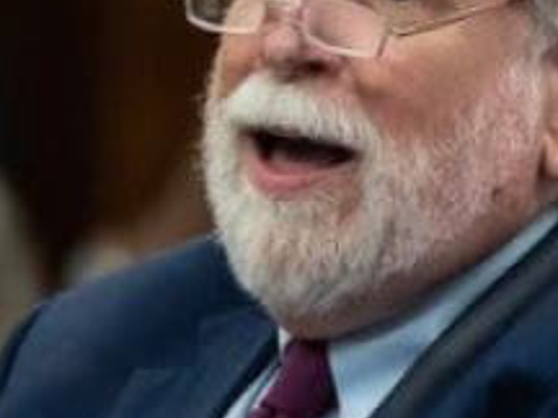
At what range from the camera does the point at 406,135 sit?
5.72m

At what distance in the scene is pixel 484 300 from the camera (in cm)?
574

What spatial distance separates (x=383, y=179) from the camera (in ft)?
18.7

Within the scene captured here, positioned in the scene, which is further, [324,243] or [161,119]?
[161,119]

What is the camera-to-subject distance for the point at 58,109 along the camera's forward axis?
13.0m

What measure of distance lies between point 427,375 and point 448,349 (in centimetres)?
12

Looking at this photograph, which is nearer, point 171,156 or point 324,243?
point 324,243

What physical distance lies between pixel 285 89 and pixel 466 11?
154 millimetres

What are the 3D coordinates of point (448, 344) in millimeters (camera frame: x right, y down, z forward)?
(109, 87, 4887)

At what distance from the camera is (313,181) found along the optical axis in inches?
226

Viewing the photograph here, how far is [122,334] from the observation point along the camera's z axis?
6.25m

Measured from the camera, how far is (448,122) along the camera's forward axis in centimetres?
573

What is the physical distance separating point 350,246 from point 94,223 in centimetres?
725

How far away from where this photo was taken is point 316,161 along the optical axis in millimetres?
5793

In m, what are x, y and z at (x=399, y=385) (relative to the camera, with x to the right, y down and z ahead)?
(0.09, 0.13, 5.69)

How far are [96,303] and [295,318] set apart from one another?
538 millimetres

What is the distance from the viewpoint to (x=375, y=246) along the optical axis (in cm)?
567

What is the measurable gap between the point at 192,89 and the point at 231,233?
7192 millimetres

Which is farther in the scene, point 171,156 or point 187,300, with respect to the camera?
point 171,156

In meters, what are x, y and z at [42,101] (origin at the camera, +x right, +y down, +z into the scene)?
(-0.40, -0.18, 12.97)

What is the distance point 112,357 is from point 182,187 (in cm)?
483
